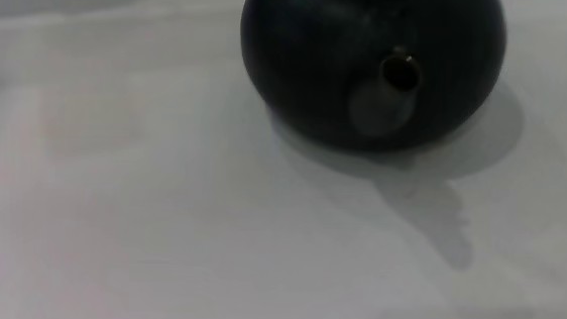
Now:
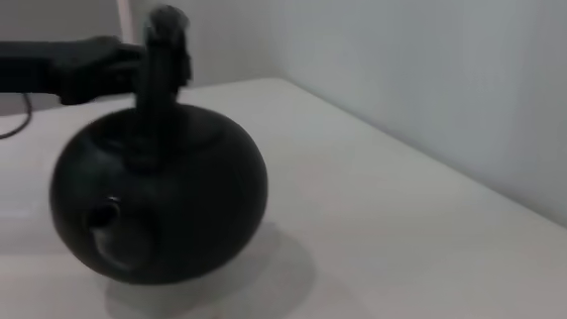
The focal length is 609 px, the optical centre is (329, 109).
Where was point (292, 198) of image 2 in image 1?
[525, 9]
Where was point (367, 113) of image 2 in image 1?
out of view
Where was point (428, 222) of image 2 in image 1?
out of view
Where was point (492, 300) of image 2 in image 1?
out of view
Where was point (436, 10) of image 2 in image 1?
out of view
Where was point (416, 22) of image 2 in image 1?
out of view
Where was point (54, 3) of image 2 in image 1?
out of view
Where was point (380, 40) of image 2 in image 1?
out of view
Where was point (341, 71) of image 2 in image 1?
out of view
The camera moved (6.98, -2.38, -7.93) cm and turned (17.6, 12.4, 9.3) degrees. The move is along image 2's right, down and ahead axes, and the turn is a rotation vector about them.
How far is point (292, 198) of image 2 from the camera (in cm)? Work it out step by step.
In image 1: (525, 9)
Lens distortion: small
Corrected for the turn = (525, 9) rotated by (-17.6, -12.4, -9.3) degrees = (383, 179)
Parallax in x = 383 − 292 = 91 px
Pixels from centre = 383 − 329 = 54 px
Depth = (focal length × move right − pixels from centre × move ahead) ÷ parallax = (609 × 6.98 − 54 × (-7.93)) ÷ 91 = (4250.82 − (-428.22)) ÷ 91 = 4679.04 ÷ 91 = 51.4 cm
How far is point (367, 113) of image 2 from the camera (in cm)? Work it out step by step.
In image 1: out of view, so can't triangulate
Estimated depth ≈ 67.7 cm
